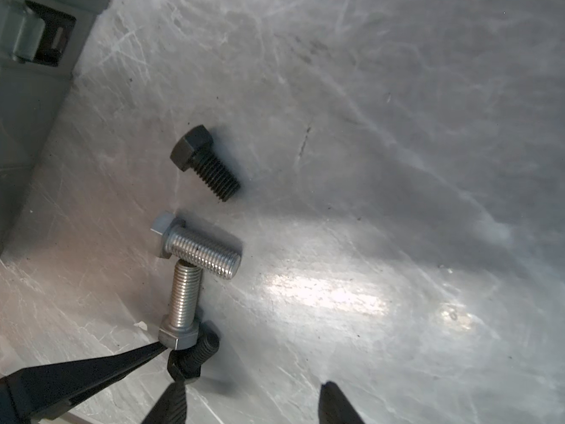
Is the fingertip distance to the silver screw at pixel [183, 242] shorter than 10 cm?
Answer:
Yep
